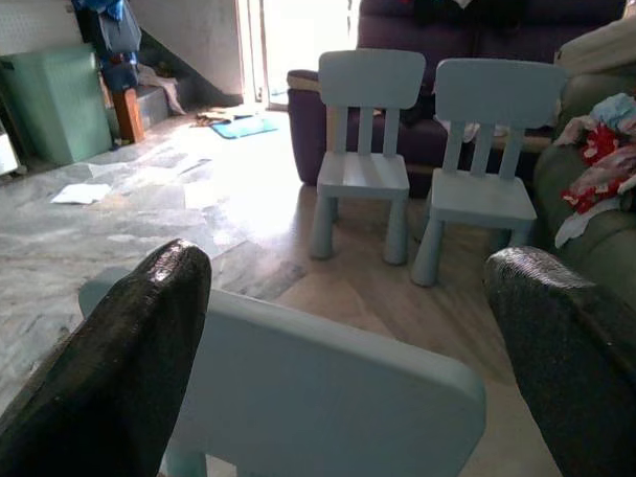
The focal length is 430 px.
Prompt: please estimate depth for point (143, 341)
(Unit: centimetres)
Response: The range from the camera to point (143, 341) is 6.7 cm.

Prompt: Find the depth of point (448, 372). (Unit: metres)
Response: In camera coordinates, point (448, 372) has a depth of 0.307 m.

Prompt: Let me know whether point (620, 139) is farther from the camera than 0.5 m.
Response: Yes

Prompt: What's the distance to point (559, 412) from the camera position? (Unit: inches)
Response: From the lens, point (559, 412) is about 3.0 in away.

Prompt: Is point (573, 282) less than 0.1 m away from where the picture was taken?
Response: Yes

